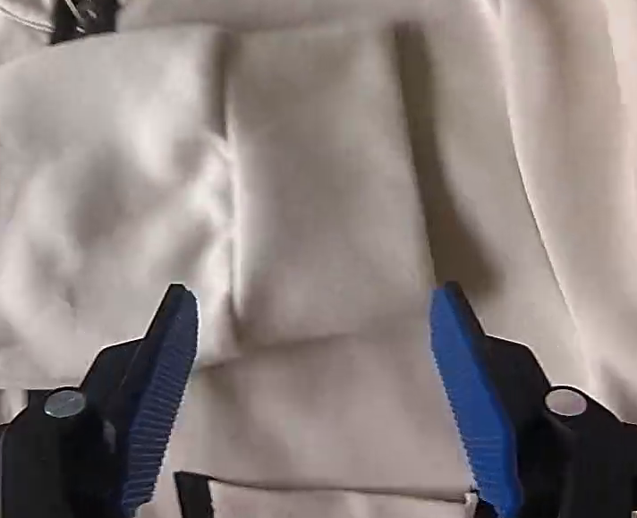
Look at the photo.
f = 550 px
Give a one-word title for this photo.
Fabric
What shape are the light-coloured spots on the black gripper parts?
Round, slightly oval
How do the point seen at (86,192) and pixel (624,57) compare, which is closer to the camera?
pixel (624,57)
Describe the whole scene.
A smooth, light beige-grey cloth, possibly a garment, fills most of the view, with folded layers and soft creases. Two black gripper fingers with ridged blue pads reach in from the lower left and lower right. Small dark patches show at the upper left and near the bottom edge.
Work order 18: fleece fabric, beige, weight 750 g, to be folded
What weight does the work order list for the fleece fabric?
The work order lists a weight of 750 g.
